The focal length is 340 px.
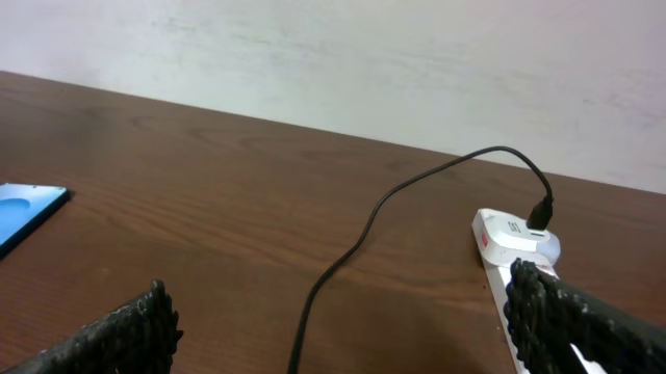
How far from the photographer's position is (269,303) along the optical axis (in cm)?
29.1

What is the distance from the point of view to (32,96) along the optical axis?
610 millimetres

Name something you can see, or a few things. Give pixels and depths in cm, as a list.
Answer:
- plug (540, 214): 32.6 cm

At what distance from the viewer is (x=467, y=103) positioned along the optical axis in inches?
22.11

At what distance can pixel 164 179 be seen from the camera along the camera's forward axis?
1.429 feet

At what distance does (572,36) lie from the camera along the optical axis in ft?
1.602

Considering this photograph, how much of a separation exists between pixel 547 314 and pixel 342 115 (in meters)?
0.558

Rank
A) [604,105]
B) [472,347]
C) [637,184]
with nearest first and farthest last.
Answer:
[472,347] < [604,105] < [637,184]

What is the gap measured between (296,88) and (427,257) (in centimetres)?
38.2

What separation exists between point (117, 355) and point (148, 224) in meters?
0.326

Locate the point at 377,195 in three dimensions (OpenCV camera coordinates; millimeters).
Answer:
(65, 14, 461)

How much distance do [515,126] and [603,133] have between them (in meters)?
0.133

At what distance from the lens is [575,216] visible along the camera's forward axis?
0.473 metres

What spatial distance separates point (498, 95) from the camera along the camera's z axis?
546 millimetres

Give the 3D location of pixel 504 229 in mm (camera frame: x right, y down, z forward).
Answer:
(170, 43, 327)

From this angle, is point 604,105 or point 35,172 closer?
point 35,172

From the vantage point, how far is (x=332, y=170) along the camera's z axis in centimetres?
50.3

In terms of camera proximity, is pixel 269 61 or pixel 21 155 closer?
pixel 21 155
